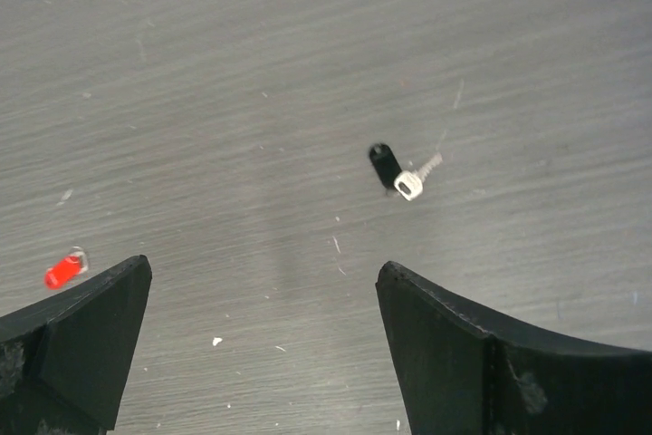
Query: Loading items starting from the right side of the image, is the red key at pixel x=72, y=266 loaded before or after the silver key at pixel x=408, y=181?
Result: After.
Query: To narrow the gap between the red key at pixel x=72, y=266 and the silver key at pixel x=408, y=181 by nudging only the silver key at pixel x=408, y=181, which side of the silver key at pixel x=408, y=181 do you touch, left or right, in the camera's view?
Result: Right.
